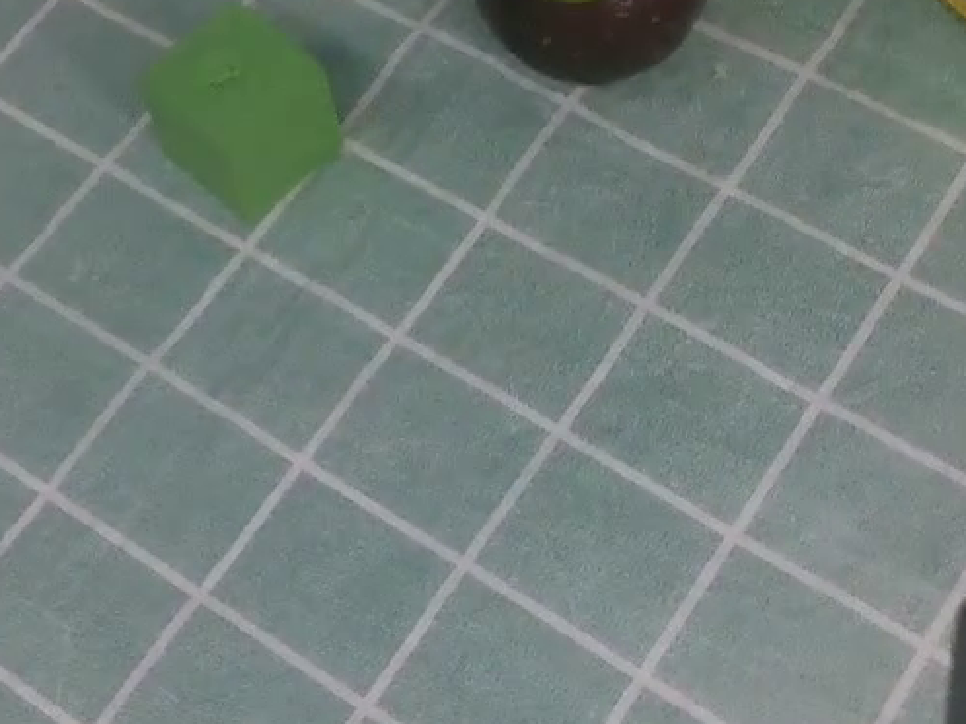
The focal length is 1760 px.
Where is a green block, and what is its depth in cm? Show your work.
Position in the image: (236, 84)
Edge pixels: (185, 39), (301, 180)
Apparent size = √((301 - 185)² + (180 - 39)²) = 183 px
Real size ≈ 4.6 cm
Distance from the camera = focal length · real size / apparent size = 1760 · 4.6 / 183 = 44.2 cm
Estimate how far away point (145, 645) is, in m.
0.40
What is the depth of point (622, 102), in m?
0.46
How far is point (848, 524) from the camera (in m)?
0.40
